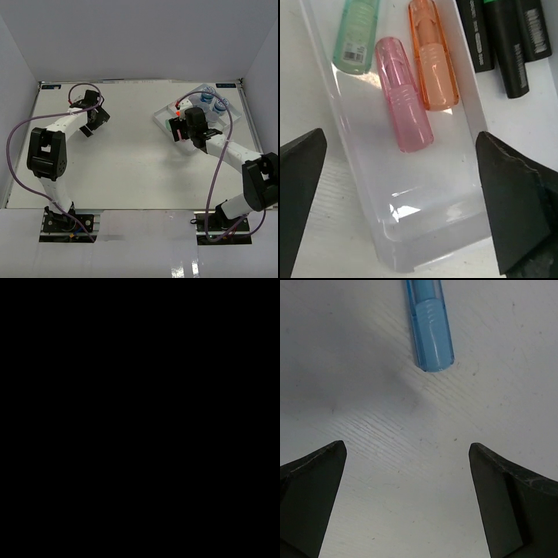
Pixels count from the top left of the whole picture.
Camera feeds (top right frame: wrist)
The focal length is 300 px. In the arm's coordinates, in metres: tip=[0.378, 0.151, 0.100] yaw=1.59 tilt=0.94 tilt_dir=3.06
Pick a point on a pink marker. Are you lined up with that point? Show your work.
Pink marker: pixel (405, 101)
Where the gripper would land if lowered straight down: (389, 130)
Offset right in the image ≈ 0.010 m
Offset up in the image ≈ 0.022 m
Image right, in the arm's axes = (cos(yaw), sin(yaw)) = (cos(1.59), sin(1.59)) = (-0.019, 1.000)
Image up, in the arm's axes = (-sin(yaw), cos(yaw)) = (-1.000, -0.019)
Move = offset right · image right + offset up · image up = 0.010 · (-0.019, 1.000) + 0.022 · (-1.000, -0.019) = (-0.022, 0.010) m
Target = tip + move = (0.378, 0.151) + (-0.022, 0.010) = (0.356, 0.161) m
Length of the move = √((-0.022)² + 0.010²) = 0.024 m
Lined up (within 0.02 m)? 0.024 ≥ 0.02, so no
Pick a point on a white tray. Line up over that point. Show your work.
White tray: pixel (420, 254)
Where the gripper would land if lowered straight down: (389, 130)
Offset right in the image ≈ 0.020 m
Offset up in the image ≈ -0.083 m
Image right, in the arm's axes = (cos(yaw), sin(yaw)) = (cos(1.59), sin(1.59)) = (-0.019, 1.000)
Image up, in the arm's axes = (-sin(yaw), cos(yaw)) = (-1.000, -0.019)
Move = offset right · image right + offset up · image up = 0.020 · (-0.019, 1.000) + (-0.083) · (-1.000, -0.019) = (0.083, 0.022) m
Target = tip + move = (0.378, 0.151) + (0.083, 0.022) = (0.461, 0.173) m
Length of the move = √(0.083² + 0.022²) = 0.086 m
Lined up before moving (within 0.02 m)? 0.086 ≥ 0.02, so no
